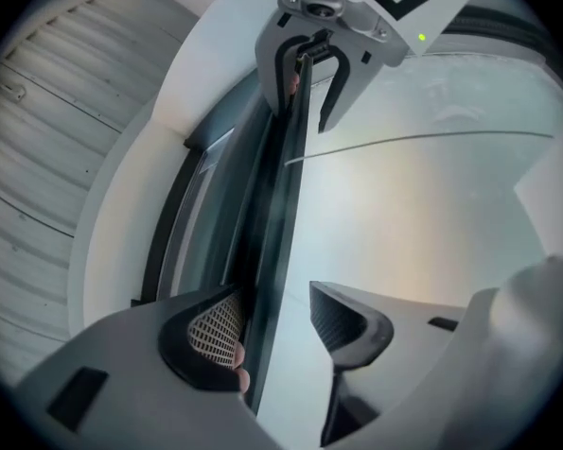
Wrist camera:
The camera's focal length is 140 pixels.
<question>Tell me the distance between the camera and the surface at (195, 162). Measure in inches. Digits only.</question>
<answer>27.0</answer>
<question>Please tell me the depth of the surface at (241, 213) as seen from the camera. Measure in inches. Digits only.</question>
<answer>4.0</answer>
<question>Length of the straight line joining the surface at (196, 181) and the surface at (195, 162), in inches? Digits only.</question>
<answer>5.0</answer>
